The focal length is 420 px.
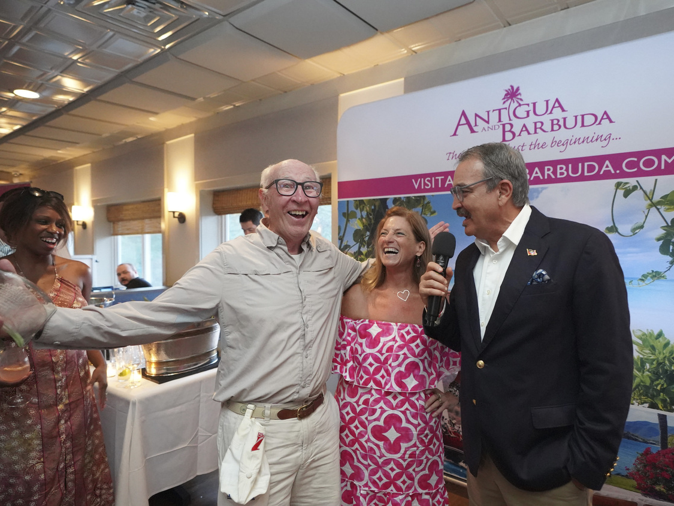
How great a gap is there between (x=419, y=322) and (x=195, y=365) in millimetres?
1604

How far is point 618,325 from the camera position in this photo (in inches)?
48.6

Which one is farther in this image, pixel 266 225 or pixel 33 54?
pixel 33 54

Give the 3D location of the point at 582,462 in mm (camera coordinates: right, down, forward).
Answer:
(753, 643, 1233)

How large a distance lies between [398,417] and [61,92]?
5724 millimetres

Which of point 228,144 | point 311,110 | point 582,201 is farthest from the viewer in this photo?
point 228,144

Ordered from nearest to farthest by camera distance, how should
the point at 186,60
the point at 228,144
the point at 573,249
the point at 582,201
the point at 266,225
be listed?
the point at 573,249 < the point at 266,225 < the point at 582,201 < the point at 186,60 < the point at 228,144

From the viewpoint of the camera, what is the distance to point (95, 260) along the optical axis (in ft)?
28.1

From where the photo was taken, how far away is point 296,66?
456 centimetres

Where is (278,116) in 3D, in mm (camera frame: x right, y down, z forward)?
(-737, -1762, 5593)

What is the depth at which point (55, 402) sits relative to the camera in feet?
6.92

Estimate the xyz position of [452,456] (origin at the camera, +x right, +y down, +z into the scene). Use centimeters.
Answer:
(85, 149, 304)

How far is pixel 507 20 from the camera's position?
3.43 meters

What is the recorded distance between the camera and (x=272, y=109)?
5640 millimetres

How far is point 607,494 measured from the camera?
2.37 metres

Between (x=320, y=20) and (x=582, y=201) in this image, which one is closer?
(x=582, y=201)

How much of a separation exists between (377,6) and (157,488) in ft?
11.7

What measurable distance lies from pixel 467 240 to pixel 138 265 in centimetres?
813

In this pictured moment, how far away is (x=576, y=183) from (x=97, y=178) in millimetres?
9407

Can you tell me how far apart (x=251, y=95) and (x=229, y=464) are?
4880mm

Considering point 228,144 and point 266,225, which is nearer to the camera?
point 266,225

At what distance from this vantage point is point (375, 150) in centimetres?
335

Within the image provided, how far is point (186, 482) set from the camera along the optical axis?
3.29 m
